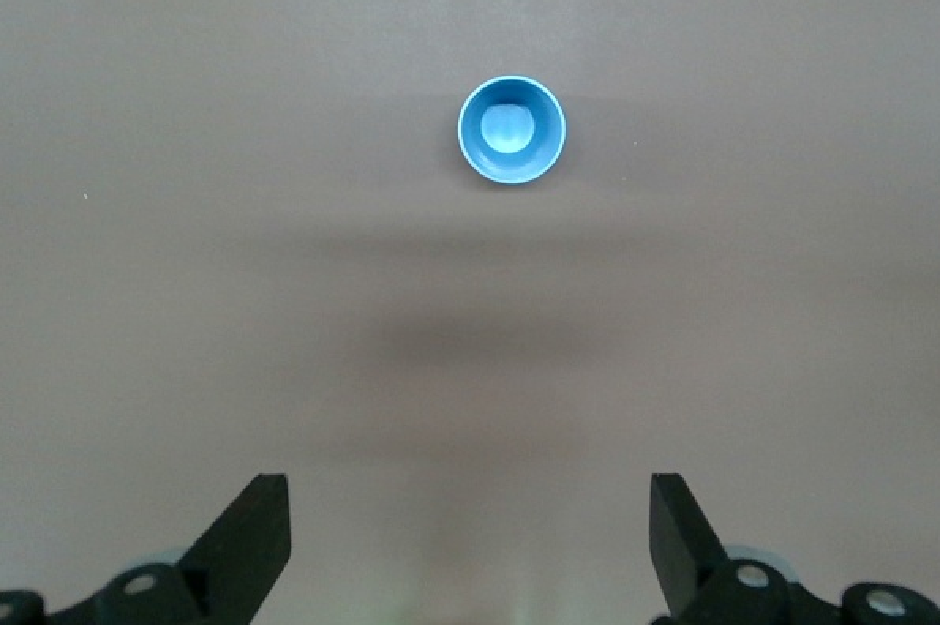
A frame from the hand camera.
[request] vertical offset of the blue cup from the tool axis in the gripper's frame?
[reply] Up: 141mm.
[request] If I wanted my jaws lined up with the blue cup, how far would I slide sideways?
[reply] Right: 10mm.
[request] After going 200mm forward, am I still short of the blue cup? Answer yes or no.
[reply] Yes.
